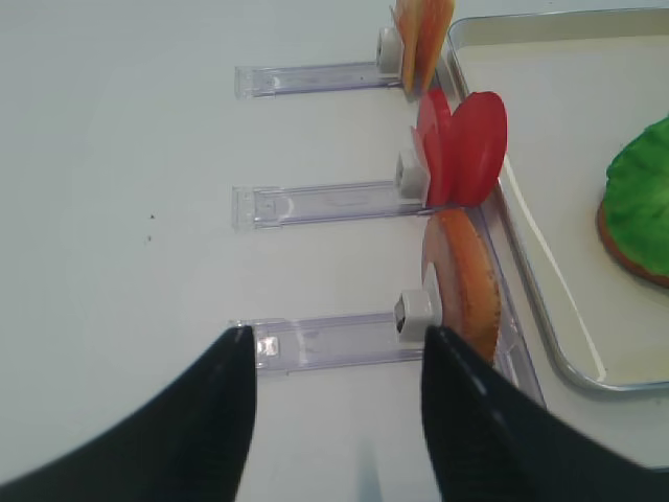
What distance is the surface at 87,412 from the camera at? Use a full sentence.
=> The distance between the lens and the surface at 87,412 is 321 mm.
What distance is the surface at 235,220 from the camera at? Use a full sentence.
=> The distance between the lens and the surface at 235,220 is 399 mm.
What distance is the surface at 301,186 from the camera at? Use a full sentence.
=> The distance between the lens and the surface at 301,186 is 415 mm.
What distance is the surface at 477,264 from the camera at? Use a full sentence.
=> The distance between the lens and the surface at 477,264 is 245 mm.
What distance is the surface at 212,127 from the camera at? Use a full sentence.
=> The distance between the lens and the surface at 212,127 is 461 mm.
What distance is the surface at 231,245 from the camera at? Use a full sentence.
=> The distance between the lens and the surface at 231,245 is 386 mm.
